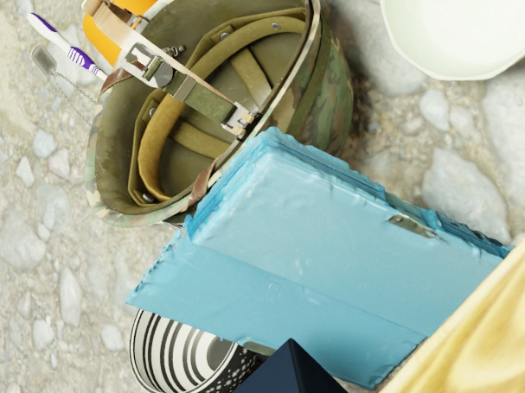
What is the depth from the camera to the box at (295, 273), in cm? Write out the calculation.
Edges: (196, 206), (436, 330)
True size parallel to the image plane ≈ 18.4 cm
Size in pixels = √((436 − 196)² + (330 − 206)²) = 270 px
Focal length ≈ 790 px
Distance = focal length × true size / size in pixels = 790 × 18.4 / 270 = 53.8 cm
